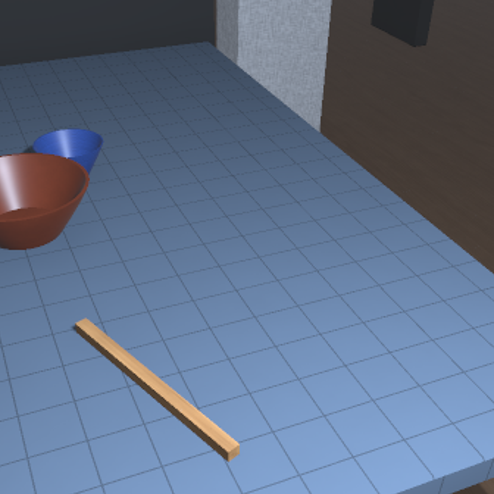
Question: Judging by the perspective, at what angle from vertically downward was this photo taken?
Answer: Roughly 57°.

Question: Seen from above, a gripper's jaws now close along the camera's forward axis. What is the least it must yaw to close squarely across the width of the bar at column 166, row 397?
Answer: Roughly 46°.

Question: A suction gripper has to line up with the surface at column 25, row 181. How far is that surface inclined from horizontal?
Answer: Roughly 57°.

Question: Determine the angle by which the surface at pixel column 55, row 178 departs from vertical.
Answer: Roughly 32°.

